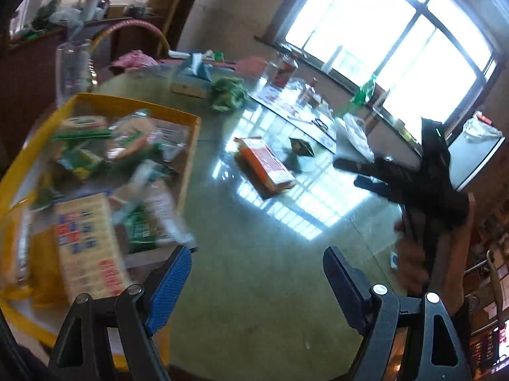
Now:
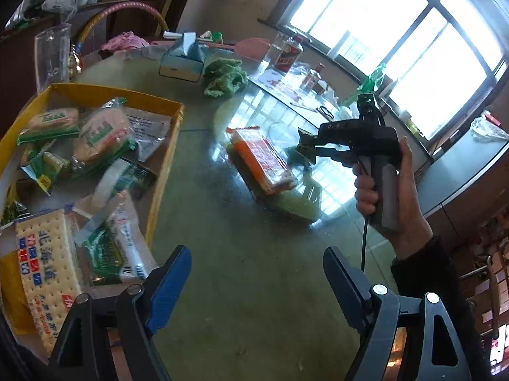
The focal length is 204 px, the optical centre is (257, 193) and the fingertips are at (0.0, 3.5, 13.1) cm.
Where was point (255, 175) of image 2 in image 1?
[260, 177]
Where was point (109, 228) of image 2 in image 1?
[144, 210]
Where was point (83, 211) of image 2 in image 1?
[118, 198]
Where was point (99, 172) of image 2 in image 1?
[131, 168]
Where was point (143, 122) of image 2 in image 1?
[165, 130]
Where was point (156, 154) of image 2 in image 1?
[180, 156]
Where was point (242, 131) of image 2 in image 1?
[247, 140]
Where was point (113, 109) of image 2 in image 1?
[141, 118]
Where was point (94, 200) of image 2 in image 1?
[129, 189]
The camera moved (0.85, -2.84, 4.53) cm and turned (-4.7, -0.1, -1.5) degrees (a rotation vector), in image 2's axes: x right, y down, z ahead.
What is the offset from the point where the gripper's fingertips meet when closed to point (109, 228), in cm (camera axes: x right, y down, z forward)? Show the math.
In image 1: (144, 210)
Lens distortion: too large to triangulate
Depth by eye ≈ 12.5 cm
Right of the camera ≈ -11.5 cm
Down from the camera ≈ 2.7 cm
Offset = (right, down, depth) - fingertips = (-11.5, 2.7, 12.5) - (0.0, 3.5, 13.1) = (-11.5, -0.8, -0.6) cm
Would the fingertips close on that exact spot? no
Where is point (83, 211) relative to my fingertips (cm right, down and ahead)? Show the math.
In image 1: (118, 198)
Lens distortion: too large to triangulate
Depth by eye ≈ 12.6 cm
Right of the camera ≈ -14.9 cm
Down from the camera ≈ 1.5 cm
Offset = (right, down, depth) - fingertips = (-14.9, 1.5, 12.6) - (0.0, 3.5, 13.1) = (-14.9, -2.0, -0.5) cm
Would the fingertips close on that exact spot? no
